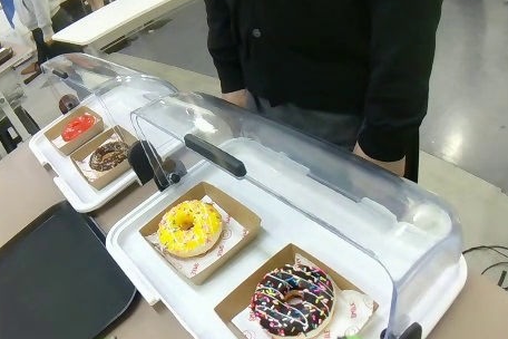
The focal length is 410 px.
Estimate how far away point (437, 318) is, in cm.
35.2
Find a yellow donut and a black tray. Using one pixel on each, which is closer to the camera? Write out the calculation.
Yellow donut: pixel (192, 228), depth ≈ 56.3 cm
Black tray: pixel (52, 289), depth ≈ 66.7 cm
Depths: 56.3 < 66.7
Answer: yellow donut
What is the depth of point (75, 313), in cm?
61.4
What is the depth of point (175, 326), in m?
0.520
